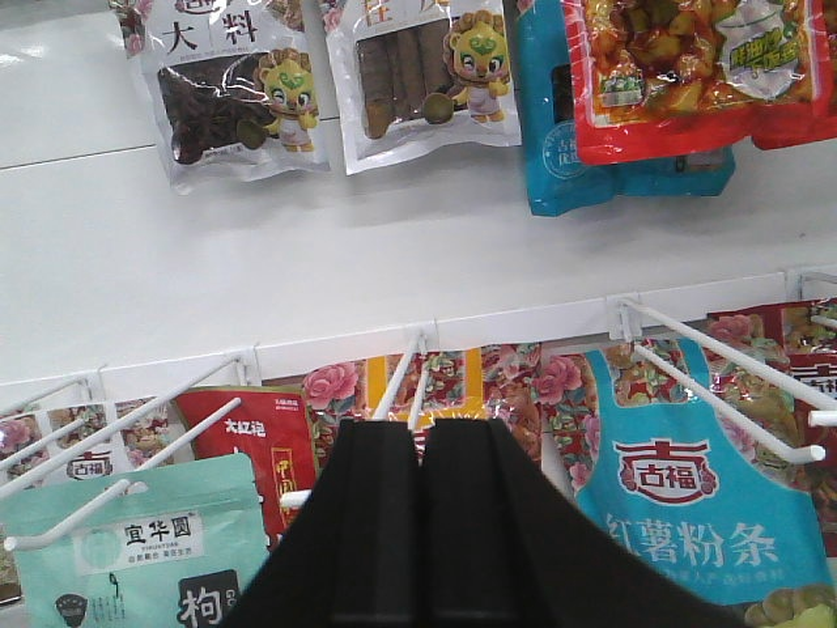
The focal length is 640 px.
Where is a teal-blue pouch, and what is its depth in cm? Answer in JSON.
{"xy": [170, 552], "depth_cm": 35.6}
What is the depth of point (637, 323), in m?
0.521
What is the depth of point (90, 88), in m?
0.542
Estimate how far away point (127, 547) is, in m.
0.357
